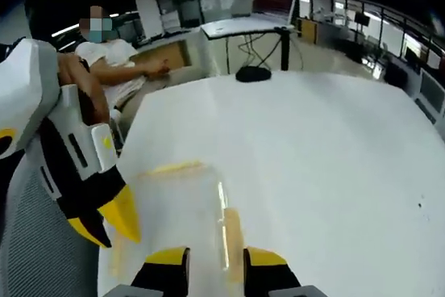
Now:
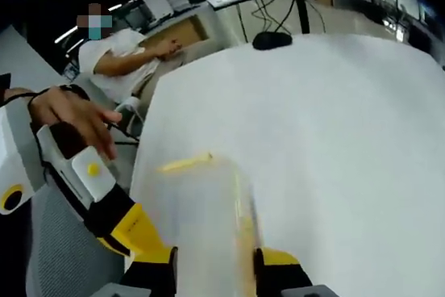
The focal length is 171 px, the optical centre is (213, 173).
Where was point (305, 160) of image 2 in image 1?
[276, 171]
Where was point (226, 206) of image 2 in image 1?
[206, 207]
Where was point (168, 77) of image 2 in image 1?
[153, 95]
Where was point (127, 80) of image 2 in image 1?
[114, 91]
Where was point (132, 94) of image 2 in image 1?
[115, 106]
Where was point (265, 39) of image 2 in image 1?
[249, 72]
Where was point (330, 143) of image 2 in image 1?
[298, 159]
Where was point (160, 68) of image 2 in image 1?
[146, 86]
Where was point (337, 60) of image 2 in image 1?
[309, 95]
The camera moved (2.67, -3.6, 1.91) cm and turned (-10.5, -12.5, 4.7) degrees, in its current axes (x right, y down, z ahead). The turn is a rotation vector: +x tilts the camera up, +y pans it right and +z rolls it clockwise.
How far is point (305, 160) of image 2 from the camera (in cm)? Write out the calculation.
In image 1: (276, 171)
Lens distortion: too large to triangulate
Depth ≈ 18.4 cm
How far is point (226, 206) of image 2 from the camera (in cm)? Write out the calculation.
In image 1: (206, 207)
Lens distortion: small
Corrected for the turn = (206, 207) rotated by (10.5, 12.5, -4.7) degrees = (245, 174)
Disparity in y = 174 - 206 = -32 px
Pixels from centre = 174 - 173 = 1 px
Depth = (focal length × move down - pixels from centre × move ahead) / disparity = (171 × (-3.6) - 1 × 1.91) / (-32) = (-615.6 - 1.91) / (-32) = -617.51 / (-32) = 19.3 cm
